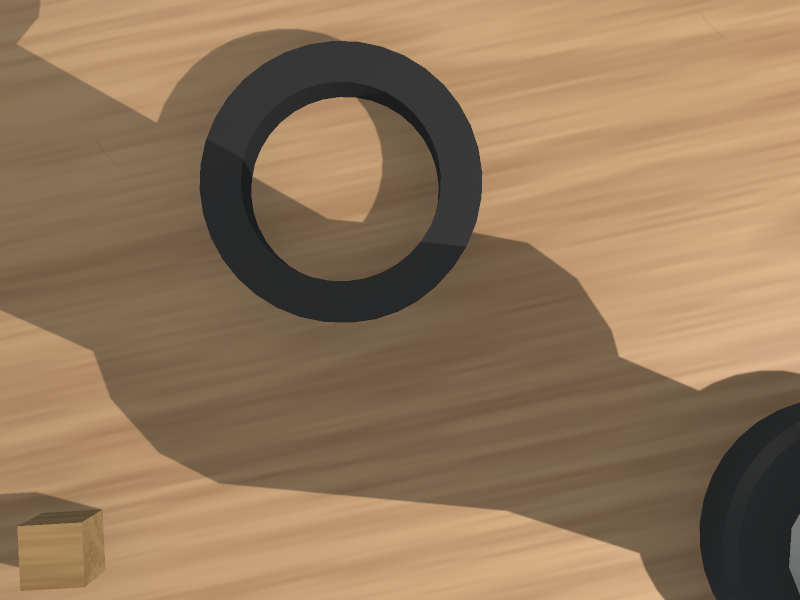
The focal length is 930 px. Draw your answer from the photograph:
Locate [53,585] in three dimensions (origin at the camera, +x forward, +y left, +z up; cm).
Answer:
(34.8, 13.0, -10.7)

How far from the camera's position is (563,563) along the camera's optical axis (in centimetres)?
37.2

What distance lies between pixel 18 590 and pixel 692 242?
1.002 feet

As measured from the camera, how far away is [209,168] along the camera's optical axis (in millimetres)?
352

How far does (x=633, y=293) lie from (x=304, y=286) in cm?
13.3

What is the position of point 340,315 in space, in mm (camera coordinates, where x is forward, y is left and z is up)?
(351, 23, -6)

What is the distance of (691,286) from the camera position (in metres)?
0.374

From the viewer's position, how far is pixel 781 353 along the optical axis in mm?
374

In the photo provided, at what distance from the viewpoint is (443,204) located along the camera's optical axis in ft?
1.153

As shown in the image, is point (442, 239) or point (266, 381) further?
point (266, 381)

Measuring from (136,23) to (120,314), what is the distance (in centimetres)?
11.9

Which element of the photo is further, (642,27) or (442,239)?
(642,27)

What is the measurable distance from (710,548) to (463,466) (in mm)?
99

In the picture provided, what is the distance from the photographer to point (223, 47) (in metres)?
0.378

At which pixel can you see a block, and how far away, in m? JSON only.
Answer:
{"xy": [61, 550], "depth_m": 0.349}

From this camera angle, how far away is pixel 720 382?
1.225 ft

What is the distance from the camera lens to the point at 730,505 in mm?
341
